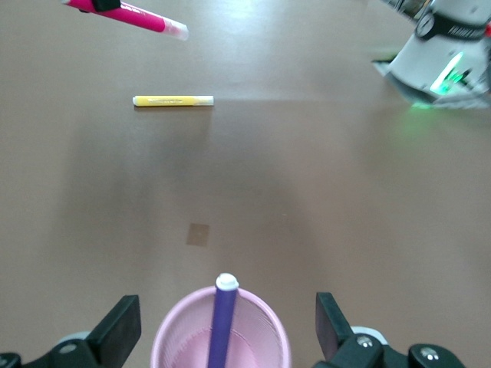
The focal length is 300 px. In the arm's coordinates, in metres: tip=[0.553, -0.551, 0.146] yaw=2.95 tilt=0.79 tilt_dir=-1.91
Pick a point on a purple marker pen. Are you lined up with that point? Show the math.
Purple marker pen: pixel (223, 320)
Going straight down, the gripper lands at: (227, 306)
Gap right in the image ≈ -0.002 m
Gap up in the image ≈ -0.004 m
Image right, in the arm's axes = (cos(yaw), sin(yaw)) = (cos(2.95), sin(2.95)) = (-0.982, 0.190)
Image up, in the arm's axes = (-sin(yaw), cos(yaw)) = (-0.190, -0.982)
Move = gap right × image right + gap up × image up = -0.002 × (-0.982, 0.190) + (-0.004) × (-0.190, -0.982) = (0.003, 0.004) m
Target = tip + move = (0.553, -0.551) + (0.003, 0.004) = (0.556, -0.547) m
Distance to move = √(0.003² + 0.004²) = 0.005 m
Lined up (within 0.02 m)? 0.005 < 0.02, so yes
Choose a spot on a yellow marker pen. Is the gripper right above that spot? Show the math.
Yellow marker pen: pixel (173, 100)
Going straight down, the gripper lands at: (227, 306)
Gap right in the image ≈ -0.094 m
Gap up in the image ≈ 0.380 m
Image right, in the arm's axes = (cos(yaw), sin(yaw)) = (cos(2.95), sin(2.95)) = (-0.982, 0.190)
Image up, in the arm's axes = (-sin(yaw), cos(yaw)) = (-0.190, -0.982)
Move = gap right × image right + gap up × image up = -0.094 × (-0.982, 0.190) + 0.380 × (-0.190, -0.982) = (0.020, -0.391) m
Target = tip + move = (0.553, -0.551) + (0.020, -0.391) = (0.573, -0.942) m
Distance to move = √(0.020² + (-0.391)²) = 0.392 m
Lined up (within 0.02 m)? 0.392 ≥ 0.02, so no
